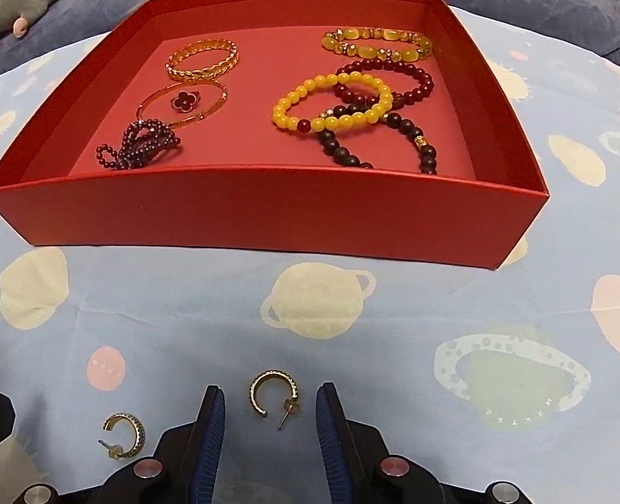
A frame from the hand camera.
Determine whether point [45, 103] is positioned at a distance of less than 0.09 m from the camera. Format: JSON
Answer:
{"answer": false}
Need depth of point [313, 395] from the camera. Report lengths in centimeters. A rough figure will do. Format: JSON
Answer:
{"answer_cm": 12}
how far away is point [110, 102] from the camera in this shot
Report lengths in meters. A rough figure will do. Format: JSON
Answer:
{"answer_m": 0.23}
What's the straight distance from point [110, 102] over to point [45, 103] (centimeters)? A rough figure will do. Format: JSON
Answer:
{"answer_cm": 7}
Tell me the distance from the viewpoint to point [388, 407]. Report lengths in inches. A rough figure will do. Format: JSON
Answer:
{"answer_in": 5}
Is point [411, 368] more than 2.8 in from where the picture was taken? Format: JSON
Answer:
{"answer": true}
